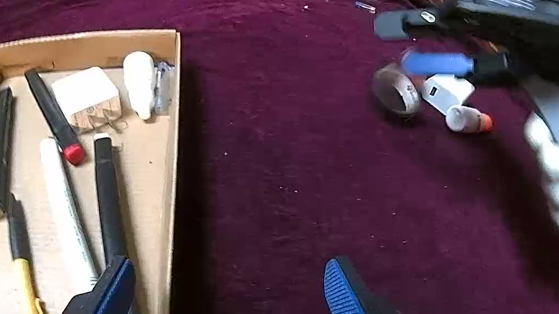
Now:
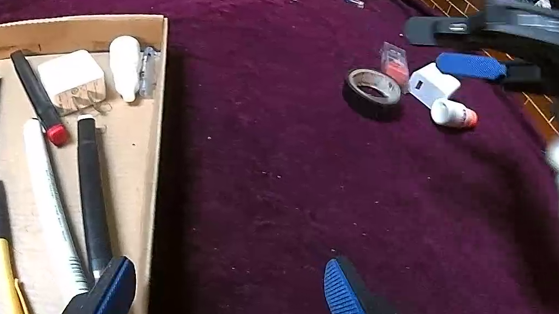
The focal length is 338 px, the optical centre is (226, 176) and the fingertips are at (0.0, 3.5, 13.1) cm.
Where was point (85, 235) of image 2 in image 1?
[105, 254]
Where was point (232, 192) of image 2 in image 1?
[245, 205]
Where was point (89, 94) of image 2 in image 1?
[105, 113]
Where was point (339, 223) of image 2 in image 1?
[351, 232]
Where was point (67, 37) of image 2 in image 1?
[80, 53]
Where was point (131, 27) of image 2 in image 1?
[144, 43]
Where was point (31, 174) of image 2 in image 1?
[49, 193]
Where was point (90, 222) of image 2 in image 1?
[109, 241]
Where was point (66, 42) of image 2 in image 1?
[79, 58]
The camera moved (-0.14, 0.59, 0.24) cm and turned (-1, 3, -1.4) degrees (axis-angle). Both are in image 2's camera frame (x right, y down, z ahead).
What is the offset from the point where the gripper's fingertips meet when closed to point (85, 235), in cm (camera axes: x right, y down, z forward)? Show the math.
Match in image 1: (105, 254)
Lens distortion: noticeable, but triangulation still works here
Corrected for the turn = (105, 254) rotated by (1, -3, 1.4) degrees = (83, 246)
Parallax in y = 246 - 235 = 11 px
Pixels from centre = 246 - 176 = 70 px
Depth = (focal length × move down - pixels from centre × move ahead) / parallax = (338 × 0.59 - 70 × 0.24) / 11 = (199.42 - 16.8) / 11 = 182.62 / 11 = 16.6 cm
Right of the camera ≈ -7.4 cm
Down from the camera ≈ 3.1 cm
Offset = (right, down, depth) - fingertips = (-7.4, 3.1, 16.6) - (0.0, 3.5, 13.1) = (-7.4, -0.4, 3.5) cm
Would the fingertips close on that exact spot? no
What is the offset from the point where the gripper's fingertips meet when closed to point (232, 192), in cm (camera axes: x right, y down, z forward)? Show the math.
Match in image 1: (245, 205)
Lens distortion: small
Corrected for the turn = (245, 205) rotated by (1, -3, 1.4) degrees = (227, 199)
Parallax in y = 199 - 192 = 7 px, too small to triangulate
Depth ≈ 21.3 cm
Right of the camera = (x - centre x) × depth / focal length = (232 - 226) × 21.3 / 338 = 0.4 cm
Down from the camera = (y - centre y) × depth / focal length = (192 - 176) × 21.3 / 338 = 1.0 cm
Offset = (right, down, depth) - fingertips = (0.4, 1.0, 21.3) - (0.0, 3.5, 13.1) = (0.4, -2.5, 8.2) cm
Would the fingertips close on that exact spot? no
